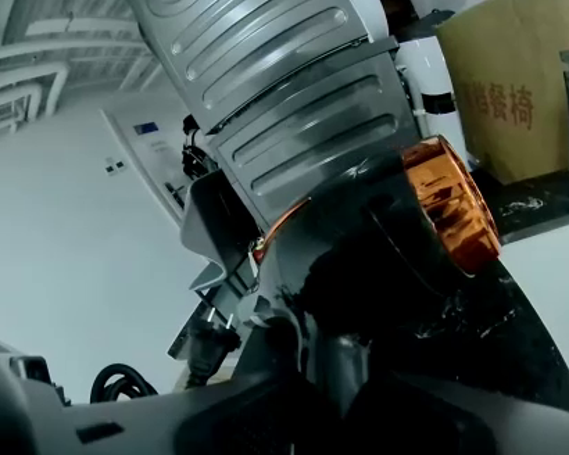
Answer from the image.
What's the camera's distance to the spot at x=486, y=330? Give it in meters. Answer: Approx. 0.087 m.
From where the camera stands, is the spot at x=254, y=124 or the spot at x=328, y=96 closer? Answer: The spot at x=328, y=96.
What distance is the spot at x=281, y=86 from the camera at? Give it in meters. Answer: Approx. 0.457 m.
